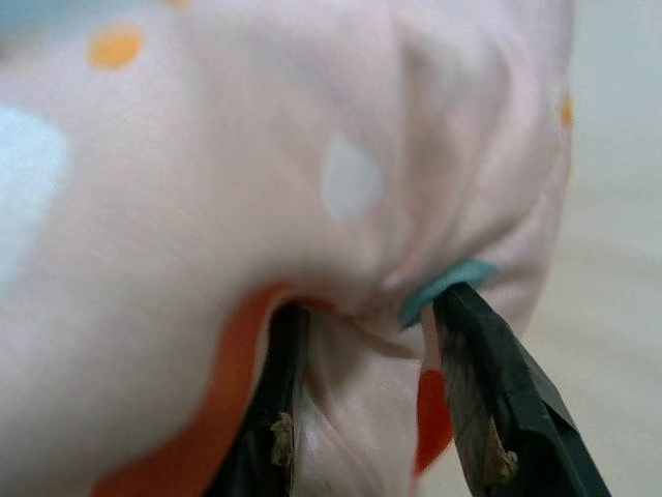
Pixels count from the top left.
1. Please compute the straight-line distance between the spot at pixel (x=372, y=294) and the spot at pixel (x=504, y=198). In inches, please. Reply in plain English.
That's roughly 1.5 inches.
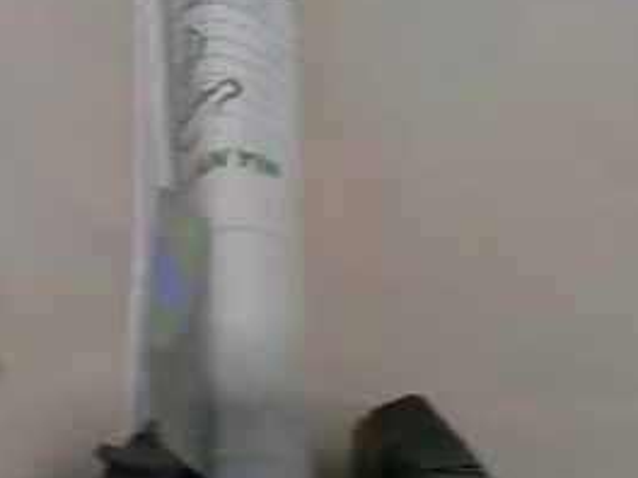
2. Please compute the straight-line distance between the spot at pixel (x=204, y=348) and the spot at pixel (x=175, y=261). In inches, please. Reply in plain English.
That's roughly 0.4 inches.
